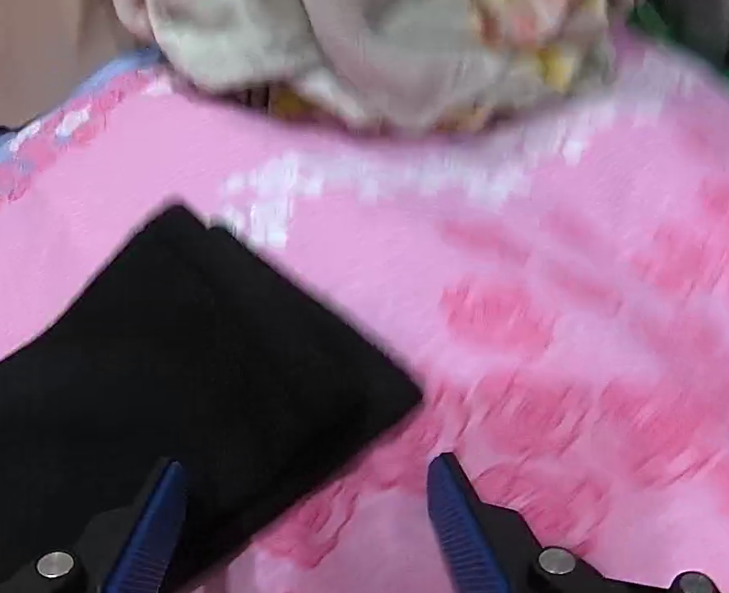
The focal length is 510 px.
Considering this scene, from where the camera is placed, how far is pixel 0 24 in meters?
0.314

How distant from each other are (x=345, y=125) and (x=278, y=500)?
22.5 centimetres

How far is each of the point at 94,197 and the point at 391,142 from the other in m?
0.181

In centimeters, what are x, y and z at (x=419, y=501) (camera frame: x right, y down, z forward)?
(1.5, 5.2, 12.3)

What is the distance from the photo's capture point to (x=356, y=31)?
25.4 cm

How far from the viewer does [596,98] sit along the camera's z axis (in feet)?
0.980

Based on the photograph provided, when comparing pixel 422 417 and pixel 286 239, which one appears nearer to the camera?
pixel 422 417

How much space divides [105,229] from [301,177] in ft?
0.377

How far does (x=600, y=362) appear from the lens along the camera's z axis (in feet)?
0.488

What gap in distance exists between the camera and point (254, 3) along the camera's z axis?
283 mm

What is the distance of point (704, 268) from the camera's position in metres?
0.204

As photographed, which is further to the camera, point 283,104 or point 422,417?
point 283,104

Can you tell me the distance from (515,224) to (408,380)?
10.3 cm

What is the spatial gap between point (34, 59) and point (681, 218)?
1.672 ft

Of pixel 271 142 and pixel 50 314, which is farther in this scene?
pixel 271 142

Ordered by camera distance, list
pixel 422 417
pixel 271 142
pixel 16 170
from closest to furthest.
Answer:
pixel 422 417, pixel 271 142, pixel 16 170

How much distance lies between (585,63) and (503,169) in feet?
0.440

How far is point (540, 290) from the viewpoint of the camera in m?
0.174

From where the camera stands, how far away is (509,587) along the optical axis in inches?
2.78

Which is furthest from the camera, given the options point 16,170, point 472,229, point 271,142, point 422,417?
point 16,170

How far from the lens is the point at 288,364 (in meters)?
0.147

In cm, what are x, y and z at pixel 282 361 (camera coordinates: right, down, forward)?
(-2.4, 1.9, 14.7)

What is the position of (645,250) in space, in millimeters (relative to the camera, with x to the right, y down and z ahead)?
(131, -23, 211)
